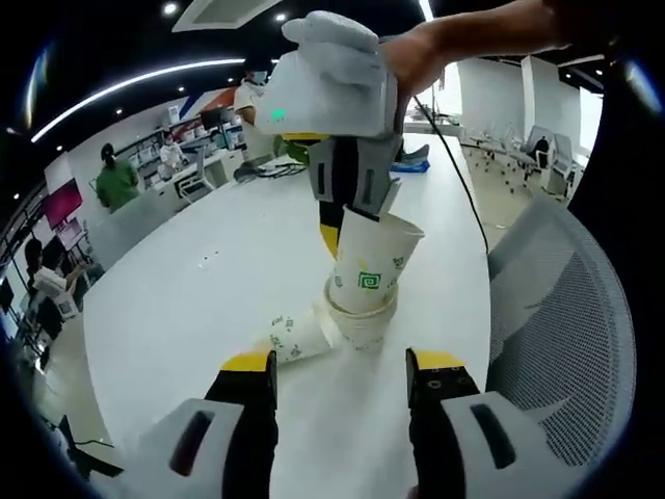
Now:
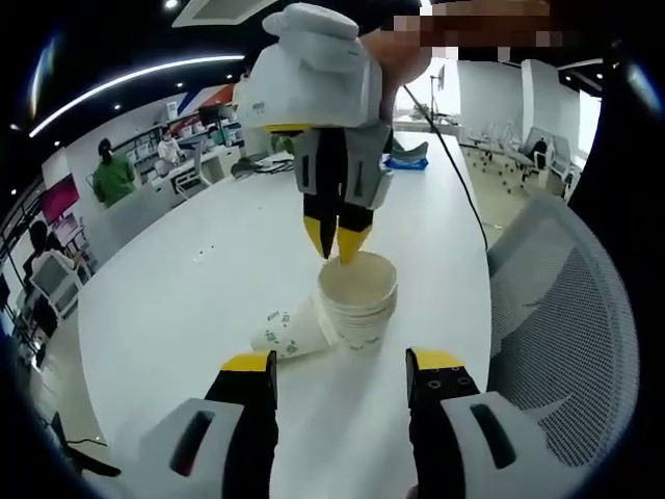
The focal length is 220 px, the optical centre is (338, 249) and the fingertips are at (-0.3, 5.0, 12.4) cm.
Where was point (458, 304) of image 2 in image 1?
[458, 306]
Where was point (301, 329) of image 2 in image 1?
[304, 333]
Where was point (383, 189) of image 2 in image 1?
[391, 197]
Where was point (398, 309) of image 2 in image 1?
[400, 309]
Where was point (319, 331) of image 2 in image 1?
[321, 334]
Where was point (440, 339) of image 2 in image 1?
[440, 340]
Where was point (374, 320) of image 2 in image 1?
[377, 321]
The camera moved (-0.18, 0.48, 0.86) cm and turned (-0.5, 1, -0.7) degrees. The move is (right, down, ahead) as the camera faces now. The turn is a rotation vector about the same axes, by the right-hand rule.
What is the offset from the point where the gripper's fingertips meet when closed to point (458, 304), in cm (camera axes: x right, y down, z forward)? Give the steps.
Match in image 1: (458, 306)
Lens distortion: too large to triangulate
Estimated depth ~ 28.4 cm
Right of the camera ~ 17.8 cm
Down from the camera ~ 8.0 cm
Offset = (right, down, depth) - fingertips = (17.8, 8.0, 28.4) - (-0.3, 5.0, 12.4) = (18.1, 3.0, 16.0) cm
Between the fingers? no
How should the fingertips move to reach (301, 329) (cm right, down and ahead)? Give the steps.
Match in image 1: (304, 333)
Lens distortion: small
Corrected for the turn = (304, 333) rotated by (0.5, -1, 0.7) degrees = (299, 331)
Parallax in x = 299 - 301 = -2 px, too small to triangulate
Estimated depth ~ 22.5 cm
Right of the camera ~ -4.0 cm
Down from the camera ~ 8.5 cm
Offset = (right, down, depth) - fingertips = (-4.0, 8.5, 22.5) - (-0.3, 5.0, 12.4) = (-3.7, 3.5, 10.1) cm
Between the fingers? no
